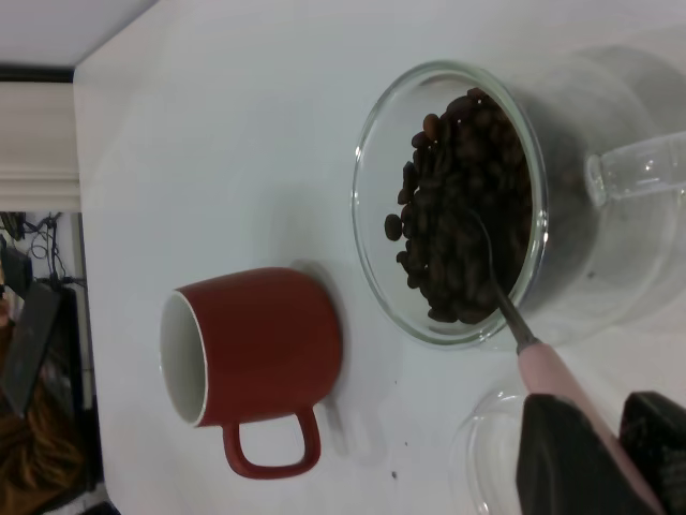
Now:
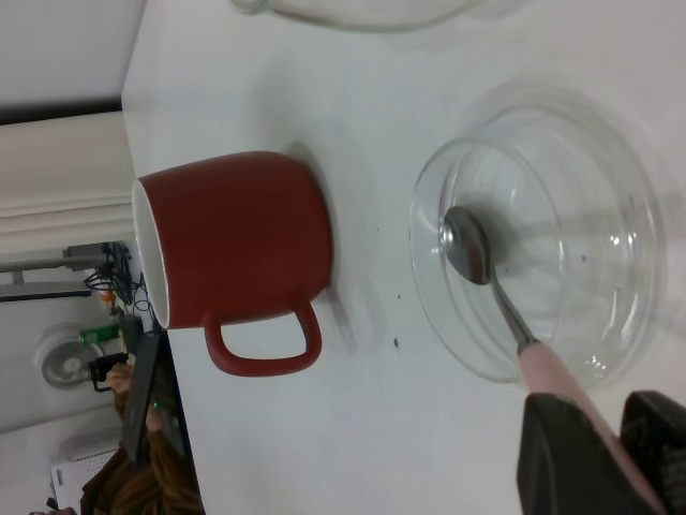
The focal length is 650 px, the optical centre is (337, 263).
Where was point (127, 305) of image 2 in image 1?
[14, 240]
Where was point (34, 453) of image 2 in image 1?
out of view
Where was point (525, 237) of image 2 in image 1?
hidden
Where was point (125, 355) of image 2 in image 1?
[2, 287]
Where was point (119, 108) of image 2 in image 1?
[70, 80]
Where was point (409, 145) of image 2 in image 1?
hidden
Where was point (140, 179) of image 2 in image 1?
[183, 292]
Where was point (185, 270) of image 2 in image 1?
[223, 392]
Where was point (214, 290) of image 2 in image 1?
[242, 406]
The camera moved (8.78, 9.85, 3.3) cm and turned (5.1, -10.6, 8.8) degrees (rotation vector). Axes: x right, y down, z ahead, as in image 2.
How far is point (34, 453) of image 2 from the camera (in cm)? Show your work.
Same point in image 1: out of view, so can't triangulate
Depth by eye ≈ 284.6 cm
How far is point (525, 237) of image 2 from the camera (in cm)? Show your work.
Same point in image 1: hidden, so can't triangulate
Depth by eye ≈ 20.9 cm
